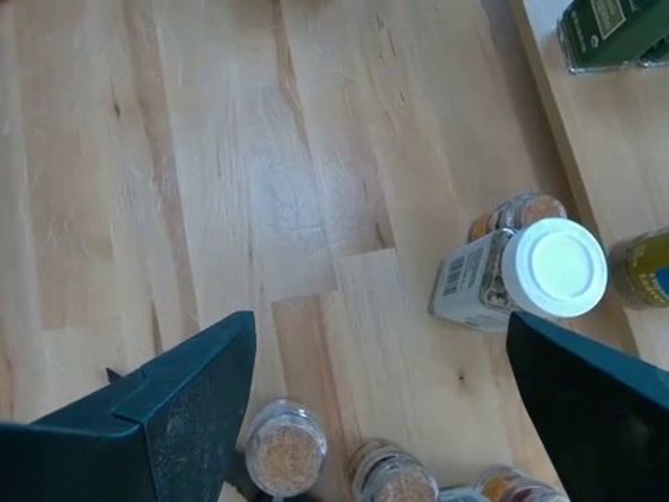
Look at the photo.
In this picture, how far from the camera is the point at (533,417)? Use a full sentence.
The z-distance from the camera to the point at (533,417) is 3.7 inches.

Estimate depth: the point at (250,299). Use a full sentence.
The z-distance from the camera to the point at (250,299) is 11.0 inches.

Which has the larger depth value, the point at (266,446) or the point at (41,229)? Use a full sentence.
Looking at the point at (266,446) and the point at (41,229), the one further back is the point at (41,229).

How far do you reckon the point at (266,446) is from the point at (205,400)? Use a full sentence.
Measured point to point, the point at (266,446) and the point at (205,400) are 5.8 inches apart.

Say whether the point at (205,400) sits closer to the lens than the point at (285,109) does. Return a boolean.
True

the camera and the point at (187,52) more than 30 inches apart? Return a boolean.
False

